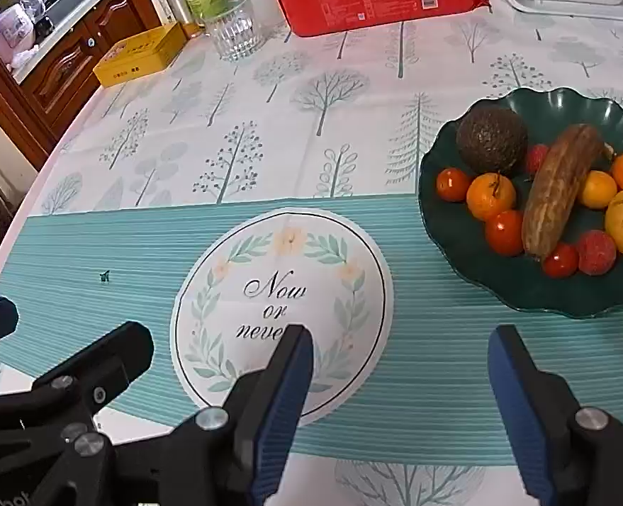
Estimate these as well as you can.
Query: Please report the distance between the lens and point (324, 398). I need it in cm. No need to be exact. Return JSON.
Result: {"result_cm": 30}
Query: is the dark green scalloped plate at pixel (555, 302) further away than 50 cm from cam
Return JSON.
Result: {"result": false}
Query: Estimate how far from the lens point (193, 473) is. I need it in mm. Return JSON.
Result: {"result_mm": 70}
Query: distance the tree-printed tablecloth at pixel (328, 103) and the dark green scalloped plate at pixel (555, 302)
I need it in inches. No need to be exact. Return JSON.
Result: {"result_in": 14}
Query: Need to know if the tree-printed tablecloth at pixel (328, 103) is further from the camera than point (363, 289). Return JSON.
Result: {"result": true}
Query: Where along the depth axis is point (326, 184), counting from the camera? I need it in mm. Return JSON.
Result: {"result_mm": 417}
